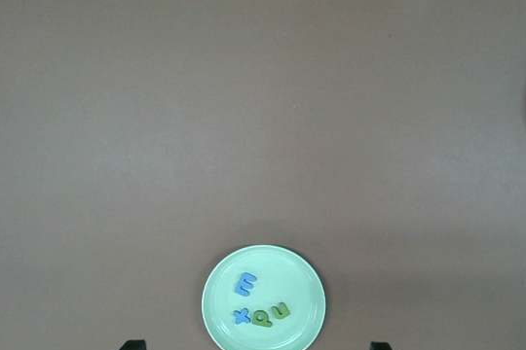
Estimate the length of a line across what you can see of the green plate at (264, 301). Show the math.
Real size ≈ 19.9 cm
Edge pixels: (202, 305), (324, 305)
Size in pixels = 324 - 202 = 122 px
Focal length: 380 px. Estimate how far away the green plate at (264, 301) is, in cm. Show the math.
Depth = focal length × real size / size in pixels = 380 × 19.9 / 122 = 62.0 cm
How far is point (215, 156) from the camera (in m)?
0.611
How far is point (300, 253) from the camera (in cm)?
62.6
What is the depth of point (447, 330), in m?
0.639
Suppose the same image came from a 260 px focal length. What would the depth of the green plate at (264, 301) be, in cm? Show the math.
Depth = focal length × real size / size in pixels = 260 × 19.9 / 122 = 42.4 cm
